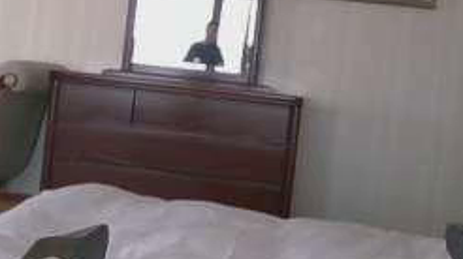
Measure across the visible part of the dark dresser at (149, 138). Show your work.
Physical span: about 111.9 cm
Edges: (47, 127), (294, 154)
Span in the image = sqrt((294 - 47)^2 + (154 - 127)^2) = 248 px
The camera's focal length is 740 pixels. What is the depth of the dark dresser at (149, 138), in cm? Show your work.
Depth = focal length * physical span / span in the image = 740 * 111.9 / 248 = 333.9 cm
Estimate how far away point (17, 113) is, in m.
3.295
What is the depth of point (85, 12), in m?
3.809
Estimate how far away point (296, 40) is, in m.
3.741
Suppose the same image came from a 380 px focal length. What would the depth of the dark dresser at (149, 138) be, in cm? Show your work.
Depth = focal length * physical span / span in the image = 380 * 111.9 / 248 = 171.5 cm
